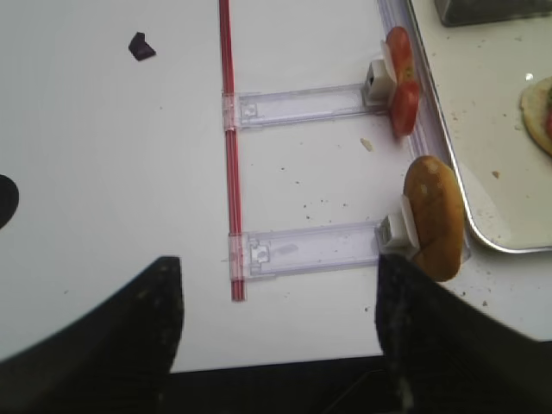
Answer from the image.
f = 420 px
For the fingers to line up with the red strip, the hand should shift 3.8 cm left.
Counting only the direction the gripper points, the red strip is ahead of the jaw tips by 25.8 cm.
